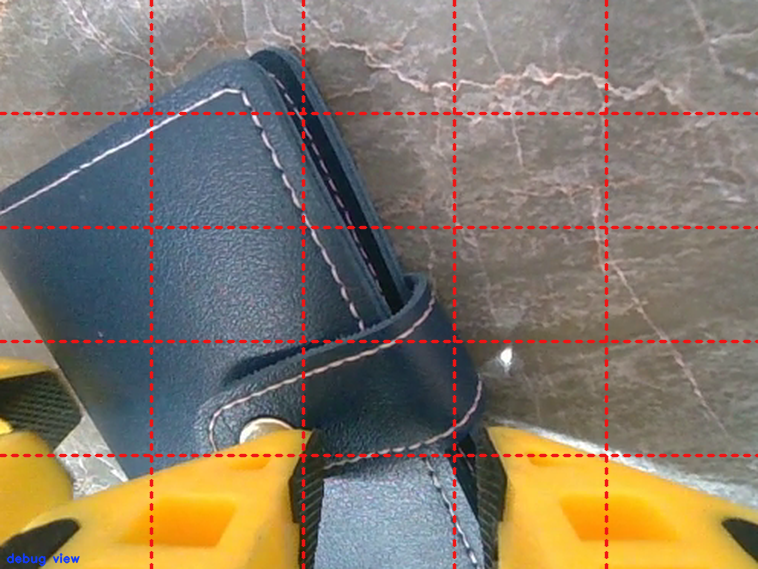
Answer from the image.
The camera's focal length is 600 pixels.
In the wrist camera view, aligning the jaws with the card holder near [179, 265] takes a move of 3 cm to the left and 3 cm up.
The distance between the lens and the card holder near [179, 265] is 9 cm.
